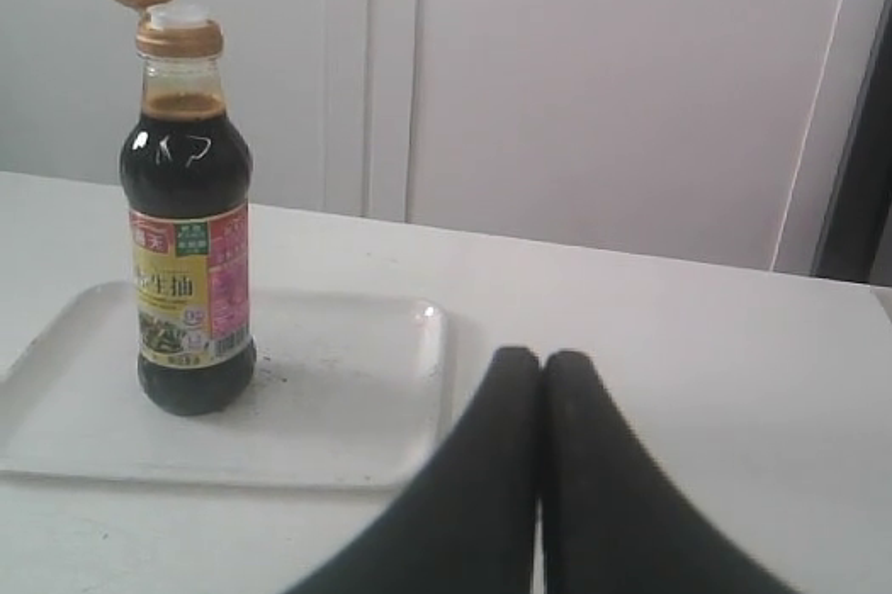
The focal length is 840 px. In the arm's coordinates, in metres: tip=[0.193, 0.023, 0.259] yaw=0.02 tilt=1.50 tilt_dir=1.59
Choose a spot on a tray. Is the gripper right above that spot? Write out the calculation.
Tray: pixel (357, 404)
Going straight down, the gripper lands: below the picture
Error right in the picture ~ -0.096 m
Error up in the picture ~ 0.326 m
Picture right, in the arm's axes = (cos(yaw), sin(yaw)) = (cos(0.02), sin(0.02)) = (1.000, 0.020)
Picture up, in the arm's axes = (-sin(yaw), cos(yaw)) = (-0.020, 1.000)
Move = error right * picture right + error up * picture up = -0.096 * (1.000, 0.020) + 0.326 * (-0.020, 1.000) = (-0.103, 0.324) m
Goal = tip + move = (0.193, 0.023) + (-0.103, 0.324) = (0.090, 0.347) m
Length of the move = sqrt((-0.103)**2 + 0.324**2) = 0.340 m
Lined up (within 0.02 m)? 0.340 >= 0.02, so no
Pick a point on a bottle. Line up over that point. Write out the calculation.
Bottle: pixel (187, 265)
Going straight down, the gripper lands: below the picture
Error right in the picture ~ -0.180 m
Error up in the picture ~ 0.304 m
Picture right, in the arm's axes = (cos(yaw), sin(yaw)) = (cos(0.02), sin(0.02)) = (1.000, 0.020)
Picture up, in the arm's axes = (-sin(yaw), cos(yaw)) = (-0.020, 1.000)
Move = error right * picture right + error up * picture up = -0.180 * (1.000, 0.020) + 0.304 * (-0.020, 1.000) = (-0.186, 0.300) m
Goal = tip + move = (0.193, 0.023) + (-0.186, 0.300) = (0.007, 0.323) m
Length of the move = sqrt((-0.186)**2 + 0.300**2) = 0.353 m
Lined up before the move (within 0.02 m)? 0.353 >= 0.02, so no
